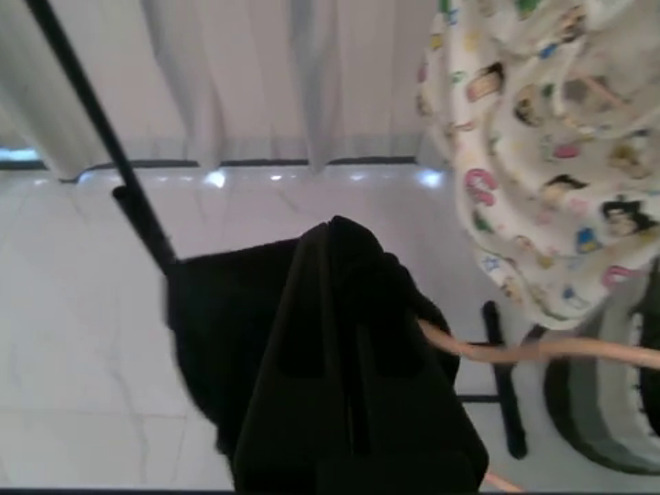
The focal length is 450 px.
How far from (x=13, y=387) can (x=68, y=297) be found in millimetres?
291

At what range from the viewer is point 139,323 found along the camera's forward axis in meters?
1.290

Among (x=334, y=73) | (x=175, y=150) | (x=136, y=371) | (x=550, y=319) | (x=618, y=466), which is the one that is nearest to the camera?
(x=550, y=319)

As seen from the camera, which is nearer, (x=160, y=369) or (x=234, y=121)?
(x=160, y=369)

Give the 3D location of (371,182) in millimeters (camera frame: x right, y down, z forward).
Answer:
(146, -230, 1600)

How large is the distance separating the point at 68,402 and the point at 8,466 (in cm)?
19.5

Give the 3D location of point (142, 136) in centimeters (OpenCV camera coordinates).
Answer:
(-68.4, -40.3, 157.8)

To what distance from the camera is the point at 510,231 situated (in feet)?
1.999

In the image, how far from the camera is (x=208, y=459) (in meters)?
1.084

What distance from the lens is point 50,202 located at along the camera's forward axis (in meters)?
1.533

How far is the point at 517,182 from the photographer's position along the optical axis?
57.4 centimetres

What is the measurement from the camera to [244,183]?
160.9 cm

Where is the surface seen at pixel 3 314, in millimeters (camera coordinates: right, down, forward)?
(-1013, 207, 1299)

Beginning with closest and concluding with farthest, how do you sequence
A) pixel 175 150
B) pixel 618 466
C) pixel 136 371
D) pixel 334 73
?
1. pixel 618 466
2. pixel 136 371
3. pixel 334 73
4. pixel 175 150

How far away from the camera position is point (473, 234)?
0.681 m

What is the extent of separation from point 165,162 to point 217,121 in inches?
10.95

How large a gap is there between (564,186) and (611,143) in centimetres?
6.9

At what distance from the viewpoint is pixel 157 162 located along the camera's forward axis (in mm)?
1627

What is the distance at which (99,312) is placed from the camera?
1.307 m

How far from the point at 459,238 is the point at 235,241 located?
0.720m

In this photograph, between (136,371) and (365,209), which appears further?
(365,209)

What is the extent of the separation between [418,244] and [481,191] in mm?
831

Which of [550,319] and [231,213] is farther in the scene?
[231,213]
